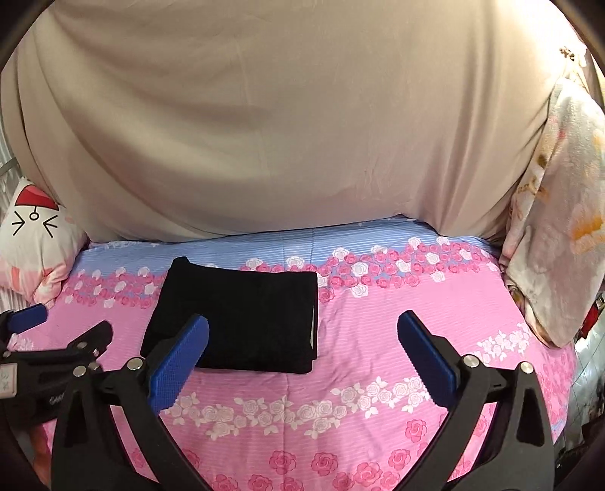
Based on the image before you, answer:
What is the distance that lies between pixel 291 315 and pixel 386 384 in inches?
7.24

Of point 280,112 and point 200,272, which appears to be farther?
point 200,272

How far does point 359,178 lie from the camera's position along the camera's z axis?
40.9cm

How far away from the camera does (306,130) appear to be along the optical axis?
330 millimetres

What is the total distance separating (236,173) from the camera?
0.368m

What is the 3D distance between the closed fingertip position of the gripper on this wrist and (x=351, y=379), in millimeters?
248

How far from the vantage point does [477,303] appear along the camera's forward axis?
1.262 feet

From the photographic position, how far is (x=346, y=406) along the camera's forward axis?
26.9 centimetres

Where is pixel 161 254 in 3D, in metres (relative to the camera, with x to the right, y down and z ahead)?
(-0.371, 0.019, 0.536)

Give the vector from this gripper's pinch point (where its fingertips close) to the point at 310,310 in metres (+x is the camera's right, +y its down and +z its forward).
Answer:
(0.012, 0.061, 0.220)

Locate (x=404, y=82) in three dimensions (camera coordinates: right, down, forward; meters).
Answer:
(0.163, -0.261, 0.276)

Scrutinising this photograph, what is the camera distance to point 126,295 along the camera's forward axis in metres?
0.426

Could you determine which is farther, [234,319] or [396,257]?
[396,257]

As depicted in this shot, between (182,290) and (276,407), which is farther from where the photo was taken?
(182,290)

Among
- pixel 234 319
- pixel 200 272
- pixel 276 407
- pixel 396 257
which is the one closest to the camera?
pixel 276 407

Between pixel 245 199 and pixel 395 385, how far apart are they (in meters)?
0.408

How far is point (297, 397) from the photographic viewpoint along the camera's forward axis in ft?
0.932

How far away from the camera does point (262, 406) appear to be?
273 millimetres

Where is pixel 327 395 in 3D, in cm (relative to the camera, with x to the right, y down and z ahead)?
(3.7, 21.3, 28.4)

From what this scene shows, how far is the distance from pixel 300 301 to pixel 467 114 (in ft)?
1.553

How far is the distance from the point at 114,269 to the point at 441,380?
0.710 m

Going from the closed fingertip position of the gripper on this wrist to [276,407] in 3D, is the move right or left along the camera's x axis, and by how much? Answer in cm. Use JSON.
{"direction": "left", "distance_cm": 3.6}

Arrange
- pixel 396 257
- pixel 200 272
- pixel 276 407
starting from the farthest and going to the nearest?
pixel 396 257
pixel 200 272
pixel 276 407

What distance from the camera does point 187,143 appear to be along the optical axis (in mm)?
319

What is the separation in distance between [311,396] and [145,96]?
525 mm

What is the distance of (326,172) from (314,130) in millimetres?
82

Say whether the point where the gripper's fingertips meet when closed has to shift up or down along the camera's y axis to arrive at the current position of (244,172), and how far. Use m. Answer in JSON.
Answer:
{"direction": "up", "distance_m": 0.162}
